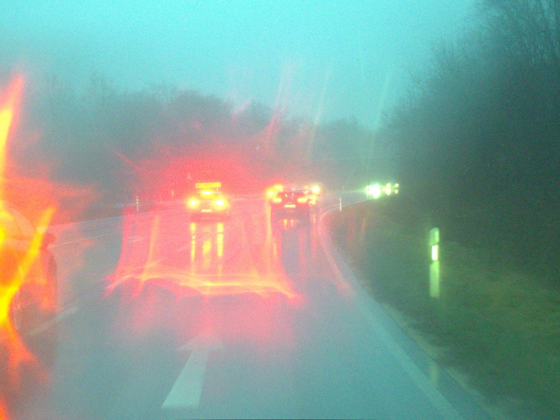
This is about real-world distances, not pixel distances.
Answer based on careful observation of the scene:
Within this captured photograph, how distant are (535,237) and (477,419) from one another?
2380cm

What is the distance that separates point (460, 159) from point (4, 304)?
104ft

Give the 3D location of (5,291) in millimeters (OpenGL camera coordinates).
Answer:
(-2640, -777, -11513)

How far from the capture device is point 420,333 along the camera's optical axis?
1340cm

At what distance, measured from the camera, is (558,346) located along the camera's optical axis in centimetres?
1123

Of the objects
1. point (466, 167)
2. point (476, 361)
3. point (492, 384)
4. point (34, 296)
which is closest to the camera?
point (492, 384)

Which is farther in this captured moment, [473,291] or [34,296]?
[473,291]

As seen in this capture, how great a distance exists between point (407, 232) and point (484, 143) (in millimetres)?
25970

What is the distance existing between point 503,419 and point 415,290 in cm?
802

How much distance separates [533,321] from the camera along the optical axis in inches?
535

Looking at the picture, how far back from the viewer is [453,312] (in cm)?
1439

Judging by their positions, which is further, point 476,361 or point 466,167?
point 466,167

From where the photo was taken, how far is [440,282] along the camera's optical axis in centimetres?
1617

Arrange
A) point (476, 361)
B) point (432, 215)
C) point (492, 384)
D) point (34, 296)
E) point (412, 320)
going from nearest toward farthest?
point (492, 384)
point (476, 361)
point (34, 296)
point (412, 320)
point (432, 215)

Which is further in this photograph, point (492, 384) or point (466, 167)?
point (466, 167)

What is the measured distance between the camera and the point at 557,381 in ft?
31.1

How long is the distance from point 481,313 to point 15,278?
18.3ft

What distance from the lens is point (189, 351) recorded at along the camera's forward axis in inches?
462

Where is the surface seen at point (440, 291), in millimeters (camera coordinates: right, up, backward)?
(2173, -1092, -16270)

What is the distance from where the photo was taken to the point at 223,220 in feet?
191

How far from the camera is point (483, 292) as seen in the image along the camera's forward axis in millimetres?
16636

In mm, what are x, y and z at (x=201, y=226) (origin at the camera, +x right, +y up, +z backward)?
(-3842, -794, -58254)

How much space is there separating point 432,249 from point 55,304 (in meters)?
5.16
